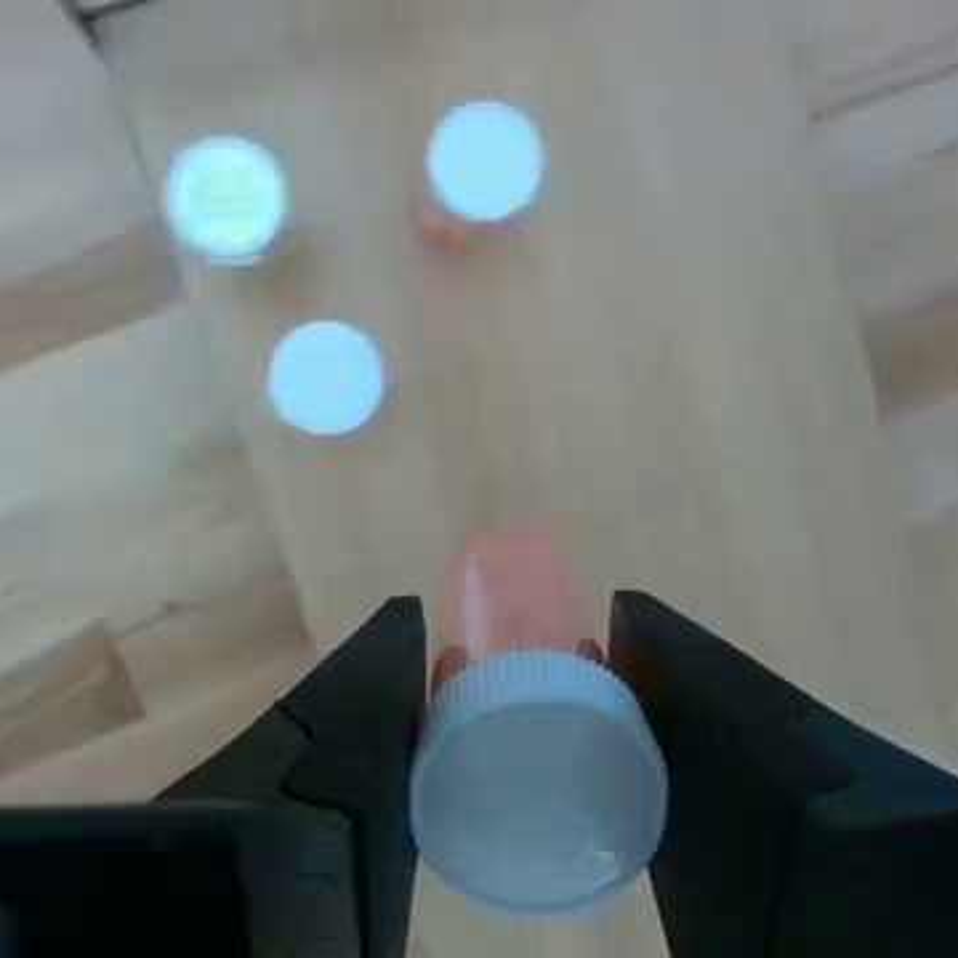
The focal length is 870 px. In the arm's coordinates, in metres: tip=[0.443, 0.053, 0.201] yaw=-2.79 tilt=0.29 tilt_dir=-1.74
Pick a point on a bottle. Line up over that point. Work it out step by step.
Bottle: pixel (522, 719)
Spot straight below the gripper: (511, 638)
Error right in the picture ≈ -0.007 m
Error up in the picture ≈ 0.001 m
Picture right, in the arm's axes = (cos(yaw), sin(yaw)) = (cos(-2.79), sin(-2.79)) = (-0.939, -0.344)
Picture up, in the arm's axes = (-sin(yaw), cos(yaw)) = (0.344, -0.939)
Move = error right * picture right + error up * picture up = -0.007 * (-0.939, -0.344) + 0.001 * (0.344, -0.939) = (0.007, 0.001) m
Target = tip + move = (0.443, 0.053) + (0.007, 0.001) = (0.450, 0.054) m
Length of the move = sqrt(0.007^2 + 0.001^2) = 0.007 m
Lined up before moving (within 0.02 m)? 0.007 < 0.02, so yes
